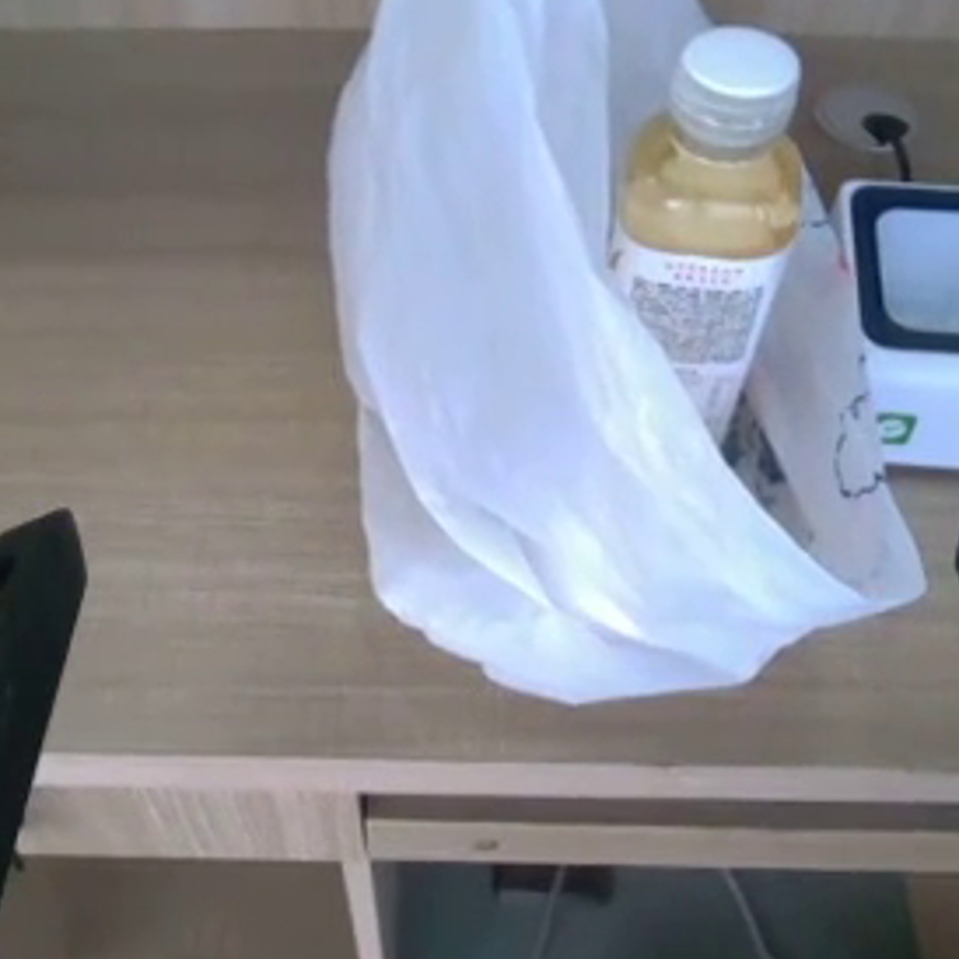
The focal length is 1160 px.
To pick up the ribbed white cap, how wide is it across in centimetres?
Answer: 3.7 centimeters
